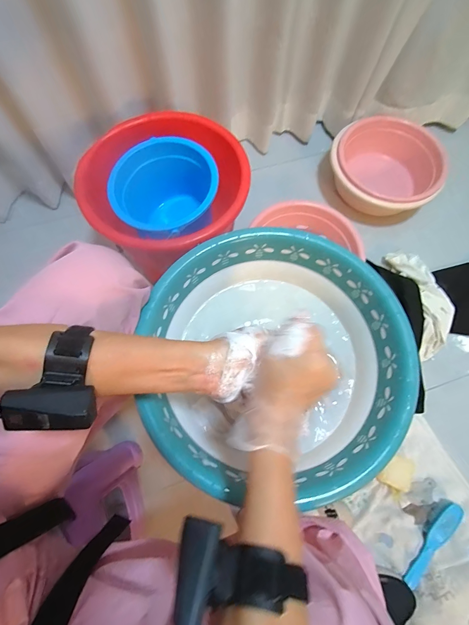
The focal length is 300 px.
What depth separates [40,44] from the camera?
2.343 ft

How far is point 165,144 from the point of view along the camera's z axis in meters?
0.60

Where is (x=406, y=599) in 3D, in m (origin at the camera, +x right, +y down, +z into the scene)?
(0.331, 0.552, 0.578)

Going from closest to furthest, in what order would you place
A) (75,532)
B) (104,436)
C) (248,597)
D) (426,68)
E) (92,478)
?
(248,597) < (75,532) < (92,478) < (104,436) < (426,68)

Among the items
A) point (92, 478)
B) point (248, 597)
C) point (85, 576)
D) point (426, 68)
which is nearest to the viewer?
point (248, 597)

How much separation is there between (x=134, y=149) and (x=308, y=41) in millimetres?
574

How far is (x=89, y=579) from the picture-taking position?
35.3 centimetres

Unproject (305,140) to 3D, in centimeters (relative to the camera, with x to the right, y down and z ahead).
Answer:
(23.6, -56.9, 99.8)

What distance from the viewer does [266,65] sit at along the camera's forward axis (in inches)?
32.90

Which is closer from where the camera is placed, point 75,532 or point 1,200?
point 75,532

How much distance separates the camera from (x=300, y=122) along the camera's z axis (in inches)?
37.38

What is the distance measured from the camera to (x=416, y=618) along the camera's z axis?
1.931 ft

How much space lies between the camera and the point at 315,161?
1.01m

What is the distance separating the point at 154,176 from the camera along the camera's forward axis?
656mm

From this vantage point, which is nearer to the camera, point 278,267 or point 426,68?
point 278,267

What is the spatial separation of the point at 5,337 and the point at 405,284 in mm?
842

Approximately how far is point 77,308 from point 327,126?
40.23 inches

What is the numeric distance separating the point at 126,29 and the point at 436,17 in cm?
75.9

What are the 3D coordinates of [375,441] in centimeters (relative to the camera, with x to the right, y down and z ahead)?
(17.7, 16.2, 37.8)

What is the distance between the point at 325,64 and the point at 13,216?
1.00 m

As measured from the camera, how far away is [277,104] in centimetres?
90.3

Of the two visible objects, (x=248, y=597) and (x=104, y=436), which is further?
(x=104, y=436)

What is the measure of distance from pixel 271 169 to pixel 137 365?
0.91 meters
